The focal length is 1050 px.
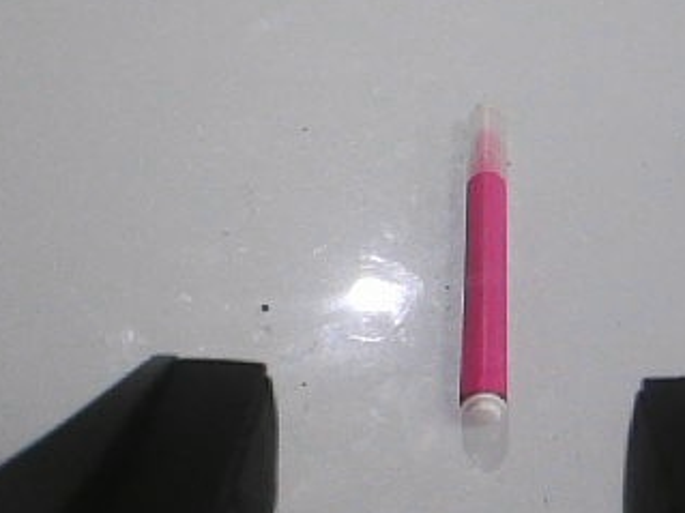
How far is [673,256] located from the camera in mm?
385

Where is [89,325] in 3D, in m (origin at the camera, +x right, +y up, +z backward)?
(-0.088, -0.024, -0.387)

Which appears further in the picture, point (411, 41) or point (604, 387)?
point (411, 41)

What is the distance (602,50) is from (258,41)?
0.491 feet

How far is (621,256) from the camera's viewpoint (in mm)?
387

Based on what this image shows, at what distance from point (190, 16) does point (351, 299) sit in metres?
0.165

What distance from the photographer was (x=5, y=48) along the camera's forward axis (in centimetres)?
46.6

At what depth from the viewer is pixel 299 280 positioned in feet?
1.284

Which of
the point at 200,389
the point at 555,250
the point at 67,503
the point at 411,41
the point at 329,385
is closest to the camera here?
the point at 67,503

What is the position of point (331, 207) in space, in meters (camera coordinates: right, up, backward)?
(-0.004, 0.019, -0.409)

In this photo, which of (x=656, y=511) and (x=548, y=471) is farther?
(x=548, y=471)

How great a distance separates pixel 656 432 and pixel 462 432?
0.837 ft

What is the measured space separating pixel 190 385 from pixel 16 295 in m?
0.301

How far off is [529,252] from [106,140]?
175 millimetres

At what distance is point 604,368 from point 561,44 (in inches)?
6.20

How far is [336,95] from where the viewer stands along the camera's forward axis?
1.445ft

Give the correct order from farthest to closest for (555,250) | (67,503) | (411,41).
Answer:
(411,41), (555,250), (67,503)

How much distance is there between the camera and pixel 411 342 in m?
0.374

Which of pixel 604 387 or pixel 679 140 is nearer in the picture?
pixel 604 387

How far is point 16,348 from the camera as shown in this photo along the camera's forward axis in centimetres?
38.4

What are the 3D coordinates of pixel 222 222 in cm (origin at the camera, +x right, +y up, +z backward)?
(-4.5, 1.3, -40.8)

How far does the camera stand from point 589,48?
446 millimetres

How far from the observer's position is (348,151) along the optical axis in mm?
424
